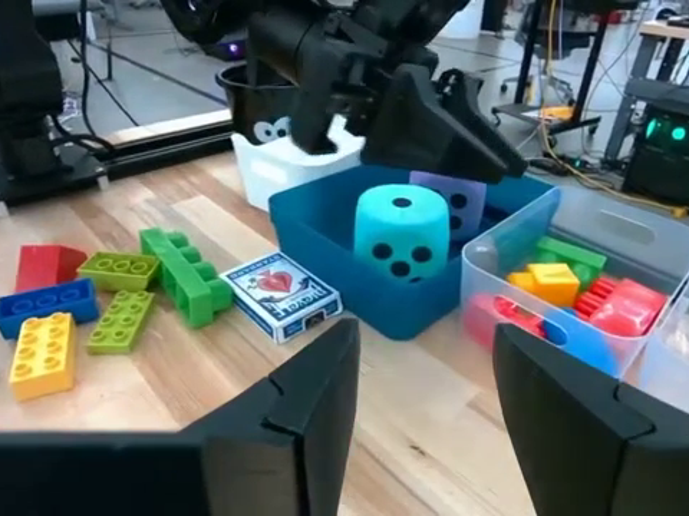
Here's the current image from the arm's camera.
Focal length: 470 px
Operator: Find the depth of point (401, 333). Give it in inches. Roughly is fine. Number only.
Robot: 15
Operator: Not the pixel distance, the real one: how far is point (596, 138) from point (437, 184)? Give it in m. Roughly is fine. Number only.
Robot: 3.31
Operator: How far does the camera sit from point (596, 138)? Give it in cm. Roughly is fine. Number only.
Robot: 319
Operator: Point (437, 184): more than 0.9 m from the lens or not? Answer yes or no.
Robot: no
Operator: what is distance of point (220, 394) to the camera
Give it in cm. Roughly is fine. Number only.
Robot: 34
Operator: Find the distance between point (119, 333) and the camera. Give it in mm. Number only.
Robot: 374
